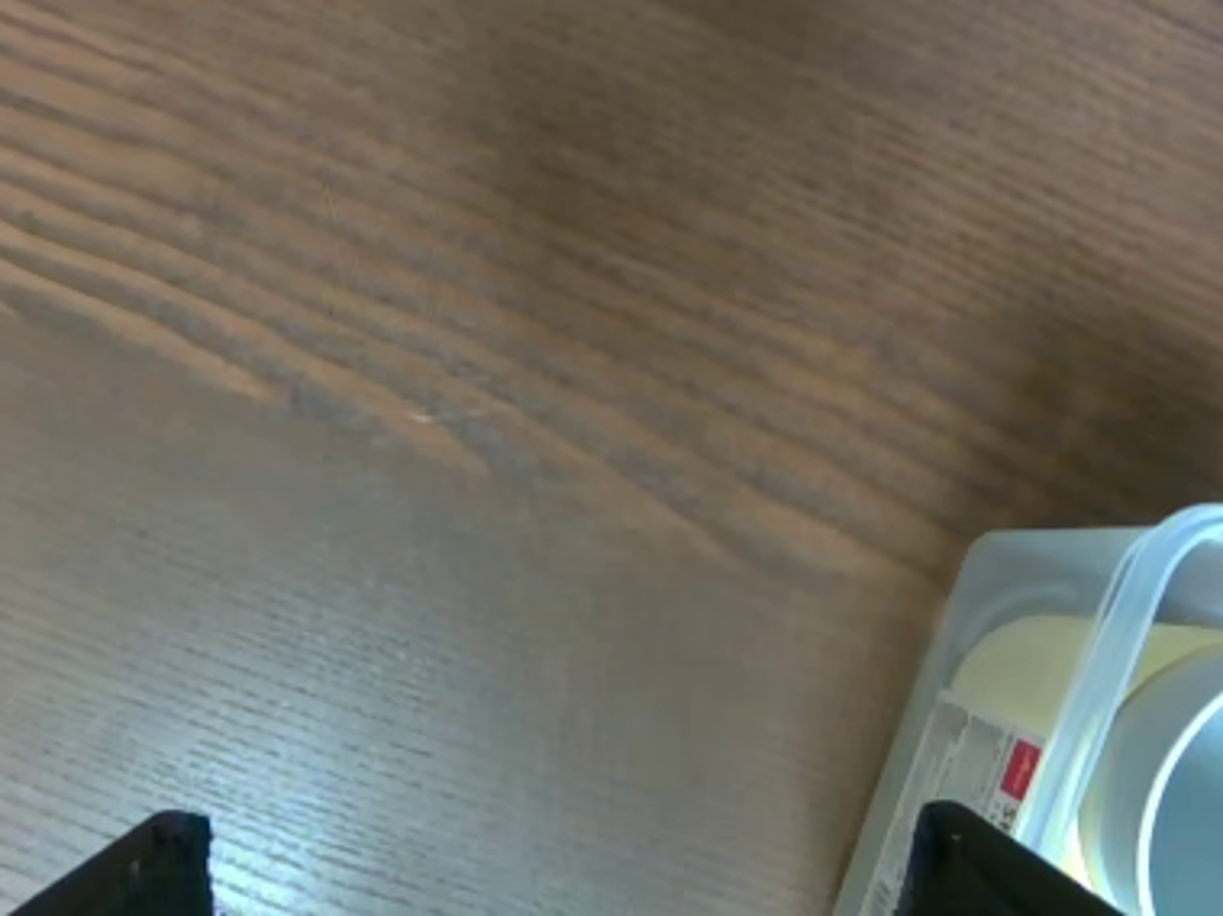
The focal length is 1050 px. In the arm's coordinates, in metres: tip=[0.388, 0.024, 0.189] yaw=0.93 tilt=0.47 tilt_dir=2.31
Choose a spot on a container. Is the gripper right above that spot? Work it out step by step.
Container: pixel (1150, 591)
Going straight down, the gripper lands at: (463, 613)
Offset right in the picture ≈ 0.133 m
Offset up in the picture ≈ 0.016 m
Picture right, in the arm's axes = (cos(yaw), sin(yaw)) = (cos(0.93), sin(0.93)) = (0.598, 0.802)
Picture up, in the arm's axes = (-sin(yaw), cos(yaw)) = (-0.802, 0.598)
Move = offset right × picture right + offset up × picture up = 0.133 × (0.598, 0.802) + 0.016 × (-0.802, 0.598) = (0.067, 0.116) m
New position = tip + move = (0.388, 0.024) + (0.067, 0.116) = (0.455, 0.140) m
Length of the move = √(0.067² + 0.116²) = 0.134 m
Lined up (within 0.02 m)? 0.134 ≥ 0.02, so no
